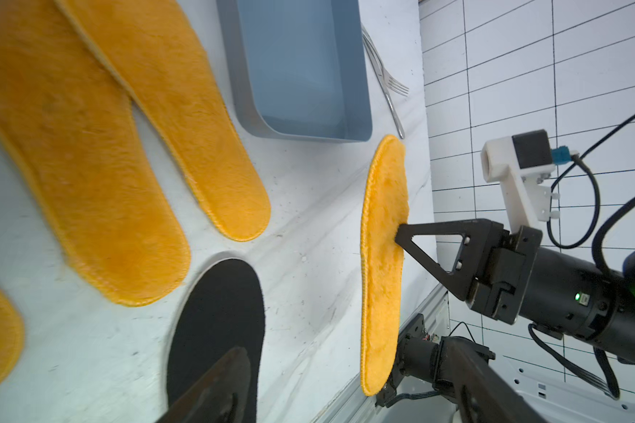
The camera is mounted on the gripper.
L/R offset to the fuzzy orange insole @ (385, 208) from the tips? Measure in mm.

39 to the right

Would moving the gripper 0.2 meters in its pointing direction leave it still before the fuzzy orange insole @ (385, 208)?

no

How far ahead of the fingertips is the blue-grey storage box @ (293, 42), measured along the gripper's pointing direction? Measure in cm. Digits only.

27.9

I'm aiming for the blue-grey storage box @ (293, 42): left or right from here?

left

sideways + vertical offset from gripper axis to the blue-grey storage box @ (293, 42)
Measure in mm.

55 to the left; 130 up

